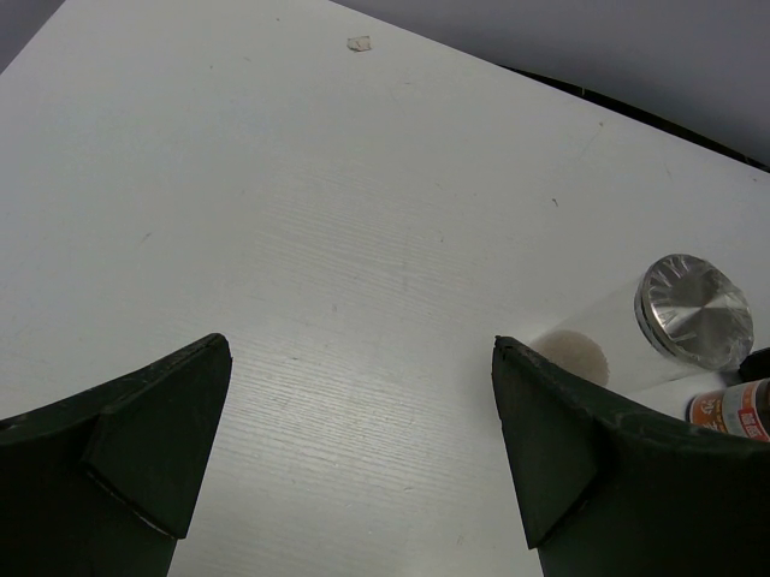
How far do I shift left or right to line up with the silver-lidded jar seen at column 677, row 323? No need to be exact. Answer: 17 centimetres right.
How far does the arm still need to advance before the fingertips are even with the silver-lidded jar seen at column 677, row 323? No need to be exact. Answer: 7 centimetres.
